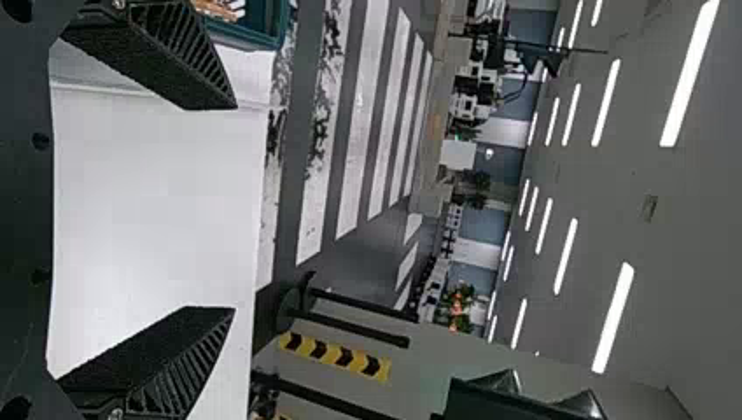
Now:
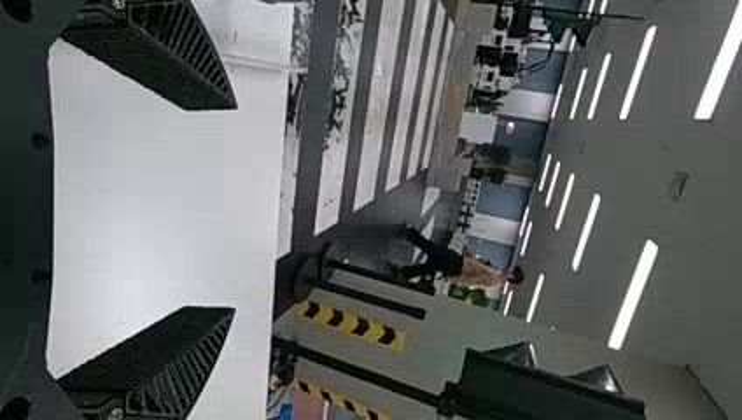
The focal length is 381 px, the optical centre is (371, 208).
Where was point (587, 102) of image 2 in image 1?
[560, 129]
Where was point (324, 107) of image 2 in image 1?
[306, 137]
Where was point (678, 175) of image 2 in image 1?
[648, 198]
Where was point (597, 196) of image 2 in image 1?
[575, 220]
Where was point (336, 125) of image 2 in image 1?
[318, 154]
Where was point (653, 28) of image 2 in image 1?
[617, 61]
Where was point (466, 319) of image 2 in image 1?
[450, 346]
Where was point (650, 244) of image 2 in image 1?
[626, 266]
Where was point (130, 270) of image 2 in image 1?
[102, 312]
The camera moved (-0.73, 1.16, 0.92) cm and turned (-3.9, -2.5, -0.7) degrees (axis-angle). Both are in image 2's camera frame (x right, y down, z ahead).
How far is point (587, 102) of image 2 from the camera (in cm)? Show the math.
In image 1: (560, 129)
Lens distortion: small
With the camera's turn undone = (560, 129) rotated by (3.9, 2.5, 0.7) degrees = (586, 102)
Disparity in x = 586 - 587 = -1 px, too small to triangulate
Depth by eye ~ 815.8 cm
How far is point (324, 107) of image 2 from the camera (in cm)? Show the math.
In image 1: (306, 137)
Lens distortion: small
With the camera's turn undone = (306, 137) rotated by (3.9, 2.5, 0.7) degrees = (323, 110)
Disparity in y = 110 - 107 = 3 px, too small to triangulate
Depth by eye ~ 242.0 cm
